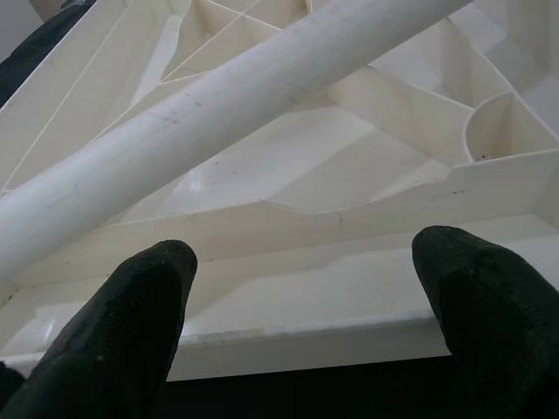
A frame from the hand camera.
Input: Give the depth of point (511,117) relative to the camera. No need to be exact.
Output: 145mm.
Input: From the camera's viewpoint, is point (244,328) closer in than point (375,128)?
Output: Yes.
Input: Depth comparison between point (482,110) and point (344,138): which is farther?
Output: Point (344,138).
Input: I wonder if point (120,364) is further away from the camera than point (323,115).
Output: No.
